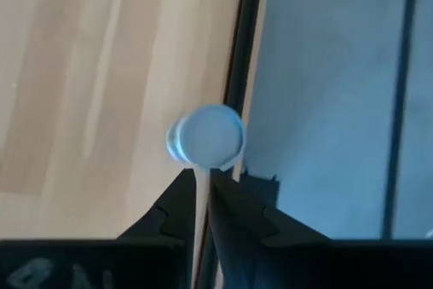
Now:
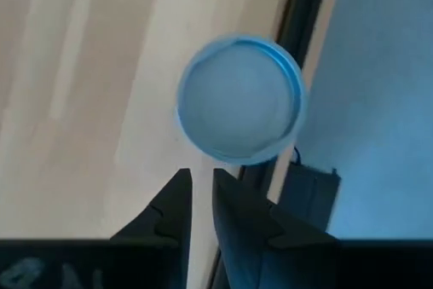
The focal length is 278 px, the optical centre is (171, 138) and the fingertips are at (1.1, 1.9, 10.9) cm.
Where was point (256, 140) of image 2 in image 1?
[222, 157]
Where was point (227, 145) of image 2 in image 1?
[207, 162]
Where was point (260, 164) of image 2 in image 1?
[222, 173]
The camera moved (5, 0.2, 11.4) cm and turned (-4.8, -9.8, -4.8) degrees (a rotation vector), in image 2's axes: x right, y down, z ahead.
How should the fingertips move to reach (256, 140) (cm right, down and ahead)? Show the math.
In image 1: (222, 157)
Lens distortion: small, but there's too little parallax to triangulate reliably
Depth ≈ 13.8 cm
Right of the camera = (x - centre x) × depth / focal length = (256 - 171) × 13.8 / 278 = 4.2 cm
Down from the camera = (y - centre y) × depth / focal length = (140 - 138) × 13.8 / 278 = 0.1 cm
From the fingertips = (right, down, depth) - fingertips = (4.2, 0.1, 13.8) - (1.1, 1.9, 10.9) = (3.1, -1.8, 2.9) cm
Between the fingers? no
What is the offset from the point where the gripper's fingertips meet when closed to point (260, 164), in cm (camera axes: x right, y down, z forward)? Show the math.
In image 1: (222, 173)
Lens distortion: small, but there's too little parallax to triangulate reliably
Depth ≈ 20.9 cm
Right of the camera = (x - centre x) × depth / focal length = (260 - 171) × 20.9 / 278 = 6.7 cm
Down from the camera = (y - centre y) × depth / focal length = (164 - 138) × 20.9 / 278 = 2.0 cm
From the fingertips = (right, down, depth) - fingertips = (6.7, 2.0, 20.9) - (1.1, 1.9, 10.9) = (5.6, 0.1, 10.0) cm
Between the fingers? no
